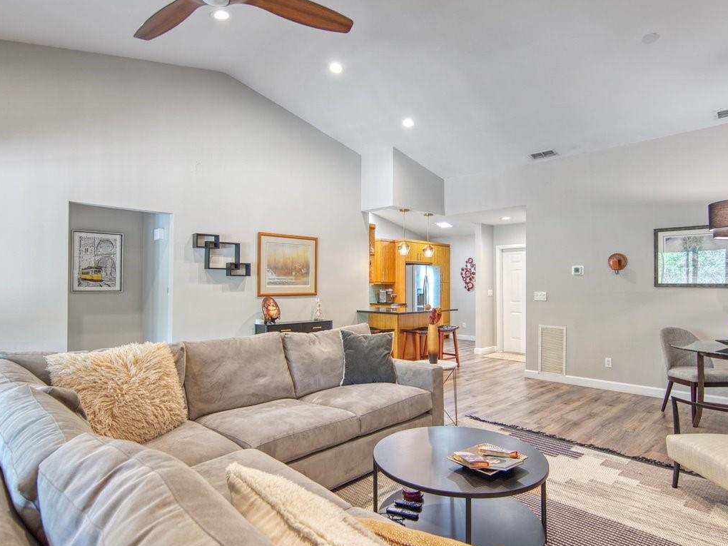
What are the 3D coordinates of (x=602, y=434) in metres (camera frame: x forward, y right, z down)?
(3.66, 1.92, 1.31)

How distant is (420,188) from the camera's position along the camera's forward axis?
664cm

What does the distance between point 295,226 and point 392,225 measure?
326 centimetres

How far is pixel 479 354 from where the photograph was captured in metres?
7.95

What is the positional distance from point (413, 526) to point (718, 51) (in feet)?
13.8

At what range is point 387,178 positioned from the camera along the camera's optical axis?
6.23 m

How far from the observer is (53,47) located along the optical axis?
416 cm

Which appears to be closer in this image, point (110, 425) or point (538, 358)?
point (110, 425)

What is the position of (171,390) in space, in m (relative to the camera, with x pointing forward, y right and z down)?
(2.47, -1.03, 0.63)

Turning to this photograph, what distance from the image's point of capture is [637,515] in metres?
2.39

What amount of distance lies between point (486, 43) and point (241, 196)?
2.96 meters

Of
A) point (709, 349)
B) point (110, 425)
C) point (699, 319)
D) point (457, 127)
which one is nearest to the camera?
point (110, 425)

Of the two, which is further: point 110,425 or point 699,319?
point 699,319

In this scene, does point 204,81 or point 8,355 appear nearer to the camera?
point 8,355

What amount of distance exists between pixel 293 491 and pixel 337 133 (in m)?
5.71

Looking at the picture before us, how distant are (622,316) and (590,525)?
3.49 meters

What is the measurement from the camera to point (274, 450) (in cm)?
231

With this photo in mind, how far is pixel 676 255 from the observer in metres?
4.83

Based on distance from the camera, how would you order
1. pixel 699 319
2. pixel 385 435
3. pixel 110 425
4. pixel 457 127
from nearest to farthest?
pixel 110 425, pixel 385 435, pixel 699 319, pixel 457 127

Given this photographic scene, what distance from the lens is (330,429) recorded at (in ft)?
8.46

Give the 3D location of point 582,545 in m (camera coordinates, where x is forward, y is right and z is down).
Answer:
(2.11, 1.03, 1.28)

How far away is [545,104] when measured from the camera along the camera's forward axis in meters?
4.78

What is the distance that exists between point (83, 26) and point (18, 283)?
7.08 ft
